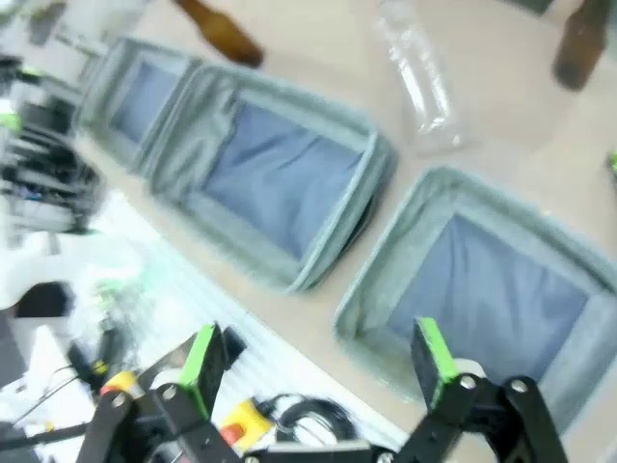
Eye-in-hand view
- am i right that the point at column 152, row 313 is further from camera than the Can basket located at column 482, row 290
- yes
- What's the camera's distance to the point at column 568, row 65? A rough figure will do. Answer in a sentence.
- I'd say 0.31 metres.
- Compare the depth of the point at column 140, row 343 and the point at column 456, row 355; which is closer to the camera? Answer in a sentence.
- The point at column 456, row 355 is the nearer one.
- Using depth, how far is the point at column 513, row 130 from the Can basket located at column 482, row 290? A rough figure will do. Answer in a sentence.
- It comes to 0.20 metres.
- The point at column 588, row 394 or the point at column 378, row 336, which one's closer? Answer in a sentence.
- The point at column 588, row 394 sits closer.
- What's the distance to the point at column 513, row 130 from the camera position? A rough figure will do. Tell me briefly.
- Roughly 0.37 metres.
